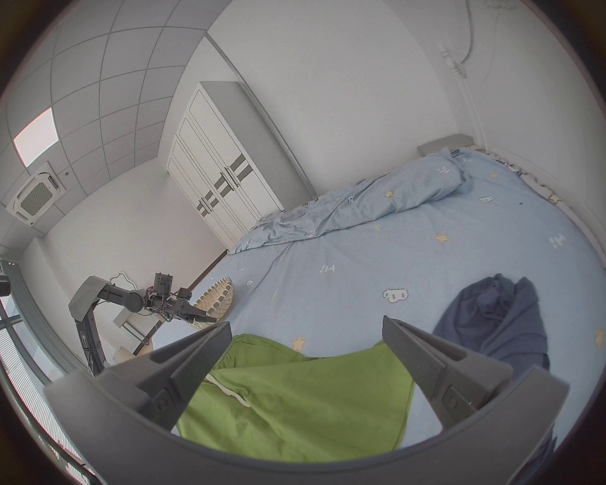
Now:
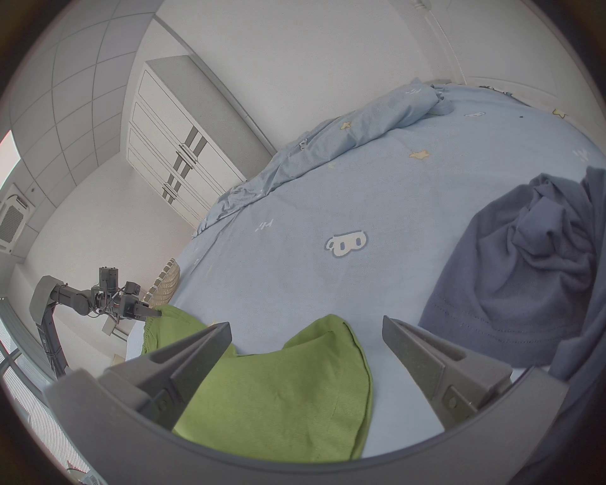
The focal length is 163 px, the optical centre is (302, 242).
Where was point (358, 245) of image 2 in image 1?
[403, 297]
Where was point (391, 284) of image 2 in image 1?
[419, 319]
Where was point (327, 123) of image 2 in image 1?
[370, 182]
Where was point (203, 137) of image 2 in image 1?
[249, 165]
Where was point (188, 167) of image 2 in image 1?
[230, 188]
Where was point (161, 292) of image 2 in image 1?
[223, 307]
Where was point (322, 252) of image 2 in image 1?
[381, 298]
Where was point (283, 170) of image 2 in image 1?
[335, 219]
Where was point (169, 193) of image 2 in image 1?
[204, 207]
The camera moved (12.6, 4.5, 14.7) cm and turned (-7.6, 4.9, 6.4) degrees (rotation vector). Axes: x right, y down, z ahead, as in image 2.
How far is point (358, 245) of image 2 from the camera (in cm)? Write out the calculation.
Same point in image 1: (403, 297)
Lens distortion: too large to triangulate
Estimated depth ≈ 17.0 cm
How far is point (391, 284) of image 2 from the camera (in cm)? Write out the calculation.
Same point in image 1: (419, 319)
Lens distortion: too large to triangulate
Estimated depth ≈ 12.2 cm
